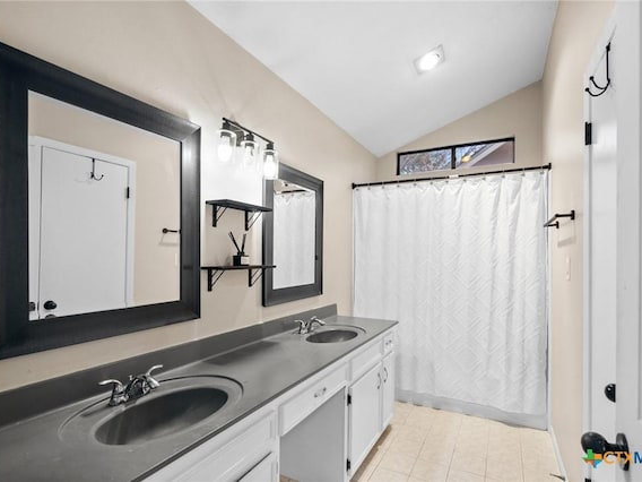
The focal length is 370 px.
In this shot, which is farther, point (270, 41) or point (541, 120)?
point (541, 120)

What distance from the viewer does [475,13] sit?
7.33ft

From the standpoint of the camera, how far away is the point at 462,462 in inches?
93.3

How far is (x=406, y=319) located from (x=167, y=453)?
8.50 ft

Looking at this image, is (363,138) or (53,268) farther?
(363,138)

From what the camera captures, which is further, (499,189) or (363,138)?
(363,138)

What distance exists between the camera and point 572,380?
6.02ft

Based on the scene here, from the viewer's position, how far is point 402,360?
3.29 m

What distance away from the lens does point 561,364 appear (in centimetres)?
220

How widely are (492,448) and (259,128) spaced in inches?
103

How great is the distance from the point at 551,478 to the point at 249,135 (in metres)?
2.65

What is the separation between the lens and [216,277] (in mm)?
1876

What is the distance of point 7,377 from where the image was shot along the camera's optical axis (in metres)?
1.09

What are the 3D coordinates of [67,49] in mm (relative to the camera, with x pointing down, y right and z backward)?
(-649, -860, -1252)

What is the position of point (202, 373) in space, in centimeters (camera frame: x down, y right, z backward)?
(56, -49, -155)

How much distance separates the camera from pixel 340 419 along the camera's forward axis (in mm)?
1981

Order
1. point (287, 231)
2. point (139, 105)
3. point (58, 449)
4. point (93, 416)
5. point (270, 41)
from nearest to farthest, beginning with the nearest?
point (58, 449) → point (93, 416) → point (139, 105) → point (270, 41) → point (287, 231)

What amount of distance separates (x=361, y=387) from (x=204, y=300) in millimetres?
1049

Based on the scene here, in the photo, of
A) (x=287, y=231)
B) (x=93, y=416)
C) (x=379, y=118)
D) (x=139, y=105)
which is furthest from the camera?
(x=379, y=118)

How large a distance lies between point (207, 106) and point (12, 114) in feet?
2.84

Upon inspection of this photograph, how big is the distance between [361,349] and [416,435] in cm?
106

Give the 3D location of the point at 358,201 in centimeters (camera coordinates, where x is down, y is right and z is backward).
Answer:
(-37, 35, -348)

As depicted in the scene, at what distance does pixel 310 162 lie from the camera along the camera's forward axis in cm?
277
